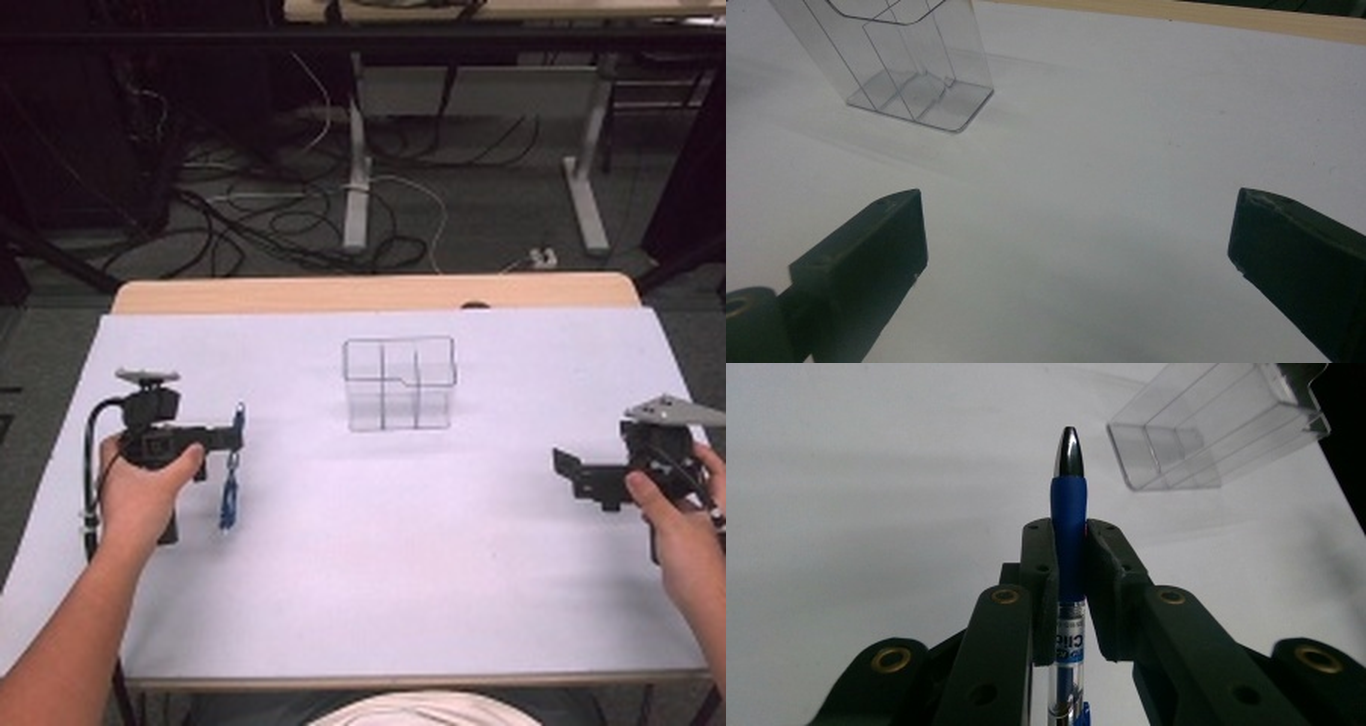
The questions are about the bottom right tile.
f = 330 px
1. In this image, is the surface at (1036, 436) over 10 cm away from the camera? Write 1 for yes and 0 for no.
1
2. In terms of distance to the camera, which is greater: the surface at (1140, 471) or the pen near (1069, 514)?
the surface at (1140, 471)
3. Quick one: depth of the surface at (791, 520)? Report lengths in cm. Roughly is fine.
13 cm
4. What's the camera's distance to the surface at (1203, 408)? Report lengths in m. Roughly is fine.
0.19 m
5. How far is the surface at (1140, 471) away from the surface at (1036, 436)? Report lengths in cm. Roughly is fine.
8 cm
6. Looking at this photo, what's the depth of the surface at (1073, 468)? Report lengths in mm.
98 mm
